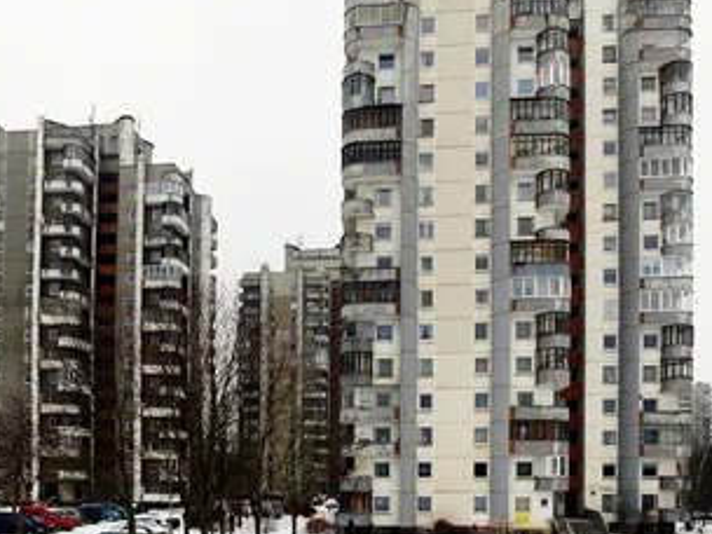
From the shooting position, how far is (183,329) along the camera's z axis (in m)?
41.1

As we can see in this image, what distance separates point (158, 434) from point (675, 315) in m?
38.3

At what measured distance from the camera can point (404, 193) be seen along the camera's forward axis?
58.3 meters

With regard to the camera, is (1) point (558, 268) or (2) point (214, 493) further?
(1) point (558, 268)

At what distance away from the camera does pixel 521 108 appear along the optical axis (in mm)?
57402

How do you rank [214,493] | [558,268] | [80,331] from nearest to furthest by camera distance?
[214,493], [558,268], [80,331]

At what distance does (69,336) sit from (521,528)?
49.2 metres

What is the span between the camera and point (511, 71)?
57604 millimetres

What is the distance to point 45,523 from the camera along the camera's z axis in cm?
5148

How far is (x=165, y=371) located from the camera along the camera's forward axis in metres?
39.9

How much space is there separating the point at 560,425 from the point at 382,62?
30556 mm

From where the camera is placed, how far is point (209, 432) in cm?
3872

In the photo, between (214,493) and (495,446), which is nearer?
(214,493)

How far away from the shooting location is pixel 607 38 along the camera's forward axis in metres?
60.5

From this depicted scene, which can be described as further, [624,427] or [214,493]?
[624,427]

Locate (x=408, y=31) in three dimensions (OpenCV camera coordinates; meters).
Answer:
(4.11, -18.50, 58.40)

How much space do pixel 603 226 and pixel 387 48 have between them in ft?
71.7

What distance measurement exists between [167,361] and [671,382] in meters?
37.1

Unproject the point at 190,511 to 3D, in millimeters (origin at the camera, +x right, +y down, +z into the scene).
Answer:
(-10429, 15368, 47541)

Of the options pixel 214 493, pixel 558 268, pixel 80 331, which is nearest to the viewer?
pixel 214 493

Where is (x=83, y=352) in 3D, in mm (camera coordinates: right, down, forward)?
(-25487, 7953, 69251)

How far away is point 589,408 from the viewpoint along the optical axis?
58.2 m

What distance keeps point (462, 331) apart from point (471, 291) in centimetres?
313
